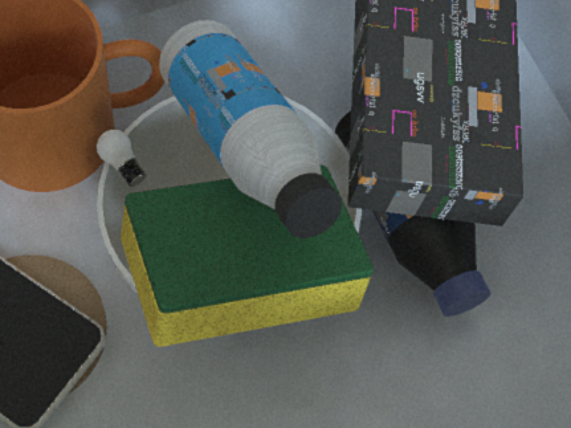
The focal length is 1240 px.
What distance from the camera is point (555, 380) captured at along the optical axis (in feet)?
2.383

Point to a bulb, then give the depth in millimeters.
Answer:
(121, 155), 683 millimeters

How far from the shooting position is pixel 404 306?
2.431 ft

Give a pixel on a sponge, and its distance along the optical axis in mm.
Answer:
[235, 263], 622 mm

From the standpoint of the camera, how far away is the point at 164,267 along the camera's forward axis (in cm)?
61.3

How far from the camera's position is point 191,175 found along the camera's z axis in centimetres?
75.7

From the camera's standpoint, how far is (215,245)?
24.66 inches

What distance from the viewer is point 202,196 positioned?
2.116 feet

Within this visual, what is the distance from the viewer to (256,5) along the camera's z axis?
829mm

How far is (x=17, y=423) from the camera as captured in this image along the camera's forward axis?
685 mm
